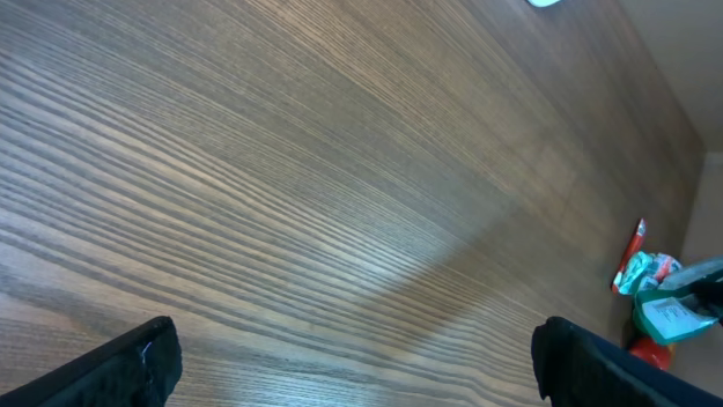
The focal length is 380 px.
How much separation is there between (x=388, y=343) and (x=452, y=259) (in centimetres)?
12.2

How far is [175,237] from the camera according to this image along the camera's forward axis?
0.922 ft

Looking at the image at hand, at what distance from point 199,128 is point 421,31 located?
247 mm

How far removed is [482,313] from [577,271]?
225 mm

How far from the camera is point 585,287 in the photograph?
2.002 ft

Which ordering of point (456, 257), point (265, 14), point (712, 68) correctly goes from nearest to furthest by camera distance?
1. point (265, 14)
2. point (456, 257)
3. point (712, 68)

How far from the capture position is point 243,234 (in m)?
0.308

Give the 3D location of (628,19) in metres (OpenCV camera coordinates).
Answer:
(0.445, -0.308, 0.619)

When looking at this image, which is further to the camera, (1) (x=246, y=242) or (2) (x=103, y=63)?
(1) (x=246, y=242)

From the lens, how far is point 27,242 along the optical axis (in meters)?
0.236

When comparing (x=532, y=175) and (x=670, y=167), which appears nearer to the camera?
(x=532, y=175)

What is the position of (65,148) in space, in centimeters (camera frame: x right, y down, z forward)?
(-19.3, -3.6, 24.2)

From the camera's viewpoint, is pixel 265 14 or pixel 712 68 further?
pixel 712 68

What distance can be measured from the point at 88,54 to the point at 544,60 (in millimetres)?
511

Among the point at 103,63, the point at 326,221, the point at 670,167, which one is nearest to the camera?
the point at 103,63

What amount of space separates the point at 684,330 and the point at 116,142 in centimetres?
77.5

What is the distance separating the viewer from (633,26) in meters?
0.630

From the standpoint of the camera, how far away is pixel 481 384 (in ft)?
1.600

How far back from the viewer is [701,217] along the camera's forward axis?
83.5 centimetres

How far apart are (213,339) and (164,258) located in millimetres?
77

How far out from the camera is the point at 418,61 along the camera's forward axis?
0.392 metres

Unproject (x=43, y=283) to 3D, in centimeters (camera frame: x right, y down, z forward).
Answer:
(-20.7, 5.2, 24.1)

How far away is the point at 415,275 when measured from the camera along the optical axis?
41.2cm
